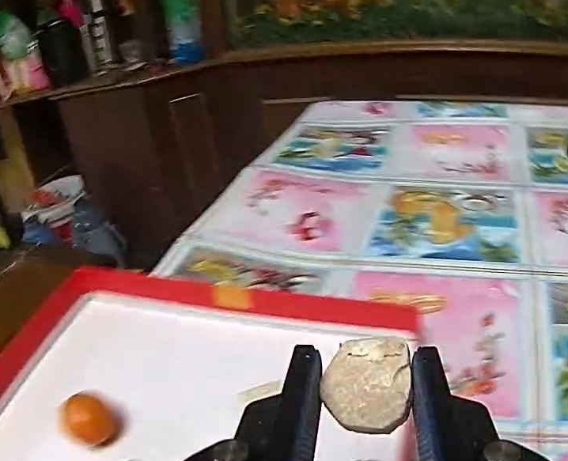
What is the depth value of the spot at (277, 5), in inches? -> It's about 54.0 inches away.
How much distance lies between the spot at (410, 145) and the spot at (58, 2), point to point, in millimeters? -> Approximately 1825 millimeters.
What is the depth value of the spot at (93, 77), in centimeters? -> Roughly 153.9 centimeters from the viewpoint.
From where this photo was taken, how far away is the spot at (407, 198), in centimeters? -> Somewhere near 45.3 centimeters.
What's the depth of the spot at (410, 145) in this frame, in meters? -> That's 0.553 meters.
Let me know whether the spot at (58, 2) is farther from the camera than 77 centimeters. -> yes
